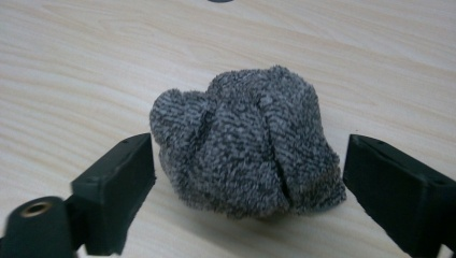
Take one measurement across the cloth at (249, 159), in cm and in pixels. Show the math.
Physical span ≈ 7.6 cm
Edges: (224, 72), (266, 217)
Apparent span = √((266 − 224)² + (217 − 72)²) = 151 px
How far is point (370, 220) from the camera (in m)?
0.144
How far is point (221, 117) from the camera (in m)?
0.105
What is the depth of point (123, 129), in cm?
18.2
